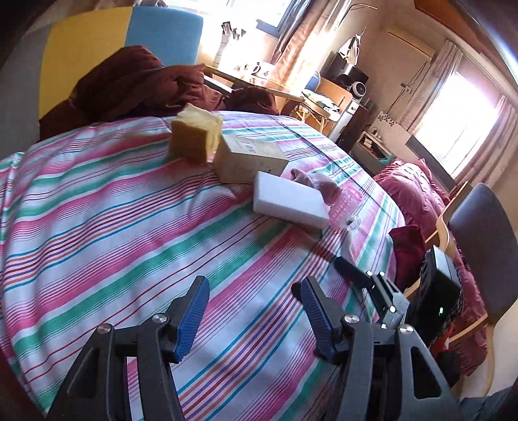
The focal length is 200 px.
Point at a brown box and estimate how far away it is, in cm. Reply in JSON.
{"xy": [240, 157], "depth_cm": 24.4}
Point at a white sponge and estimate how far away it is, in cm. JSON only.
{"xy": [279, 198], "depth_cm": 23.0}
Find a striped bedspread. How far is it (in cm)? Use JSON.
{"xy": [110, 227], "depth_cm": 16.3}
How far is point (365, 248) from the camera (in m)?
0.300
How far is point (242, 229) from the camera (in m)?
0.229
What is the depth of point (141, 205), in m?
0.197
